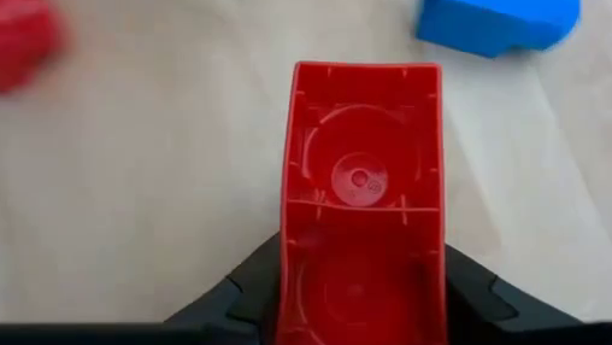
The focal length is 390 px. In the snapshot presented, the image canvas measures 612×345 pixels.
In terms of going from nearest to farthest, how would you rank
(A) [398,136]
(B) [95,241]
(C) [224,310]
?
(C) [224,310], (A) [398,136], (B) [95,241]

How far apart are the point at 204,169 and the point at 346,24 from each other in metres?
0.09

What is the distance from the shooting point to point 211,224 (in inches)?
6.15

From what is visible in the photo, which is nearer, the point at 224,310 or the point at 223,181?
the point at 224,310

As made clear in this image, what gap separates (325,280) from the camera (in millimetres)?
78

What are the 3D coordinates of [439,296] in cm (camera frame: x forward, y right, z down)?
(7.3, 2.5, 2.4)

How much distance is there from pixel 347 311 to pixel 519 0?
13.3cm

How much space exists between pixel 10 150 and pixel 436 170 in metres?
0.17

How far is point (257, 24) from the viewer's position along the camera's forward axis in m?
0.17

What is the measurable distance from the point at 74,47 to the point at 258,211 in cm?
10.4

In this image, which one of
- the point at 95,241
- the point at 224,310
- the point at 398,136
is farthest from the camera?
the point at 95,241

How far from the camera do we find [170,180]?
15.8 centimetres

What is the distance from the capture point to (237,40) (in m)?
0.17

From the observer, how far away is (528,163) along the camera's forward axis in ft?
0.54

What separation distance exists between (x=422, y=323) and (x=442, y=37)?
12.7cm

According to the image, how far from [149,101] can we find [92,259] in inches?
2.63

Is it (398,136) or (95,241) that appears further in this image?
(95,241)

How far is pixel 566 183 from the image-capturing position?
0.542 ft

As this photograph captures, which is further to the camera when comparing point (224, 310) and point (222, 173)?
point (222, 173)

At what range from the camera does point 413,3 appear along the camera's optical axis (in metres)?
0.17

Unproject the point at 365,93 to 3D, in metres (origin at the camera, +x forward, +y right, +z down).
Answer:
(0.086, 0.013, -0.017)

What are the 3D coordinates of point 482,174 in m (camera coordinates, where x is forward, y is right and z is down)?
(0.164, 0.075, 0.001)

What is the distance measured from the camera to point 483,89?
17.0cm
